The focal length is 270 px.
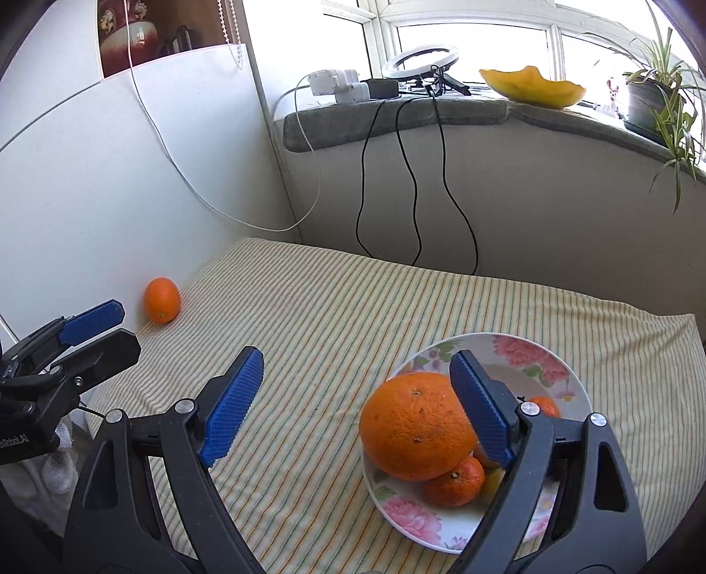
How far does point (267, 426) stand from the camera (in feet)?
0.672

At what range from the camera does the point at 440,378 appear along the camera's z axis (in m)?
0.149

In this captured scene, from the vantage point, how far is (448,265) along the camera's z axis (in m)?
0.497

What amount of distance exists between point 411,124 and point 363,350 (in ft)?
1.073

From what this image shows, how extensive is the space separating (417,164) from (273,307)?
30.1 cm

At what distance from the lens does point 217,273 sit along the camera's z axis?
408mm

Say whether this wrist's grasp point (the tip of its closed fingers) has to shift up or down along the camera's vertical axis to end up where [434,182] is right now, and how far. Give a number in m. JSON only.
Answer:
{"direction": "up", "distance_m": 0.190}

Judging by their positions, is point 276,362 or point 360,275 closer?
point 276,362

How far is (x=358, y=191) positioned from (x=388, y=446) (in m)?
0.428

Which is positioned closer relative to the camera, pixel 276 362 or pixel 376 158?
pixel 276 362

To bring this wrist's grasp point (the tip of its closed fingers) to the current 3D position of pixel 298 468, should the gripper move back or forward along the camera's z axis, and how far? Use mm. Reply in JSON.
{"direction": "forward", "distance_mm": 44}

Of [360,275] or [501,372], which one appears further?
[360,275]

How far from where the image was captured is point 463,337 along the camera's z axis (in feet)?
0.689

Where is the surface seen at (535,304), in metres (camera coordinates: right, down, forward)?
(0.200, 0.028, 0.252)

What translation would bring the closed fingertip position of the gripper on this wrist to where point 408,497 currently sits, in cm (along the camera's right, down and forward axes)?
(3.3, 10.6, 0.2)

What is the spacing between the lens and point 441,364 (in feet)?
0.672

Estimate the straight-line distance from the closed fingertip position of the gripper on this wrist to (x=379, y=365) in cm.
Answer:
12.2

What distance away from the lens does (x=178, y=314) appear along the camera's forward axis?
0.353 meters

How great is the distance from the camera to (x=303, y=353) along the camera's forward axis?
0.876 ft

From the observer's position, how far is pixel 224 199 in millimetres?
452

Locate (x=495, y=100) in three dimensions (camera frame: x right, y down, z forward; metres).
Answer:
(0.205, -0.261, 0.293)

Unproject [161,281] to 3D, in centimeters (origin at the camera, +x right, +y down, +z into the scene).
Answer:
(-29.3, 0.5, 33.4)

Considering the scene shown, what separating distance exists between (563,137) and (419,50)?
649 mm

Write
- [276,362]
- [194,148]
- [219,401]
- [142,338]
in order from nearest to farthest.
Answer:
[219,401] < [276,362] < [142,338] < [194,148]

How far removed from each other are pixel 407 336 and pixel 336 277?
12.7cm

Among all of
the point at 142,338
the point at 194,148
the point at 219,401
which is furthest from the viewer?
the point at 194,148

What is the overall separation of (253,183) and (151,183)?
8.71 inches
